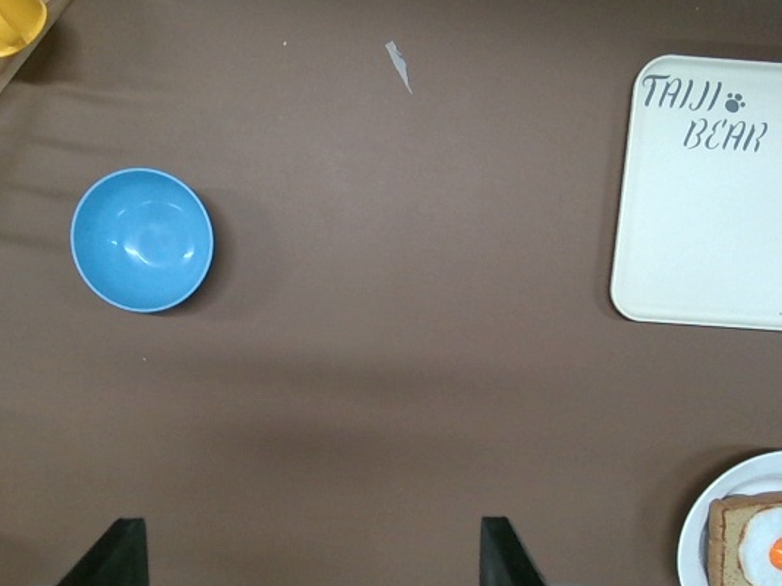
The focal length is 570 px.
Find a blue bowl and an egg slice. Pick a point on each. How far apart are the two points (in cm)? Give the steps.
Blue bowl: pixel (139, 228), depth ≈ 56.4 cm
Egg slice: pixel (776, 557), depth ≈ 57.1 cm
Difference in the image plane ≈ 72.5 cm
Depth difference = 57.1 - 56.4 = 0.7 cm
Straight-line distance = √(difference in the image plane² + depth difference²) = √(72.5² + 0.7²) = 72.5 cm
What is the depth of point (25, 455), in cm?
60.7
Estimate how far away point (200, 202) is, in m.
0.574
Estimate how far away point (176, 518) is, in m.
0.613
